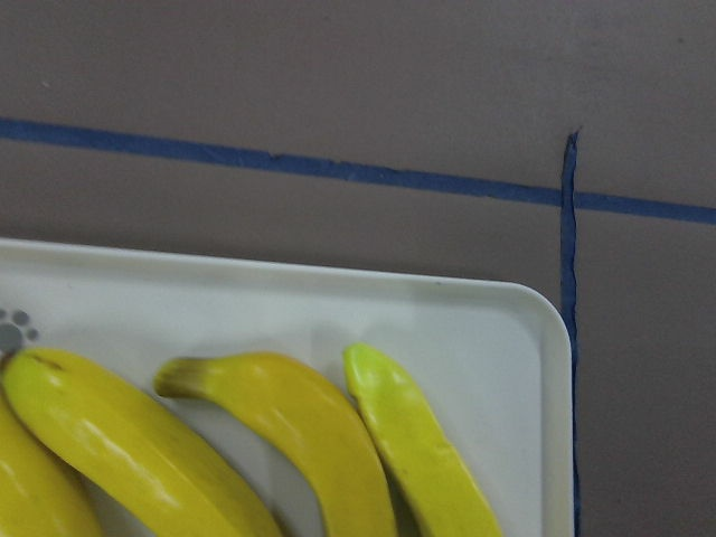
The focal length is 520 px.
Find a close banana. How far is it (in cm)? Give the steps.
Pixel: (329, 444)
Opposite edges: (210, 359), (392, 511)
Apparent size = sqrt((392 - 210)^2 + (511 - 359)^2) = 237 px
True size ≈ 10.3 cm
Depth = focal length * true size / apparent size = 520 * 10.3 / 237 = 22.6 cm
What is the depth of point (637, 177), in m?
0.30
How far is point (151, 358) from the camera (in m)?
0.24
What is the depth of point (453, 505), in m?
0.23
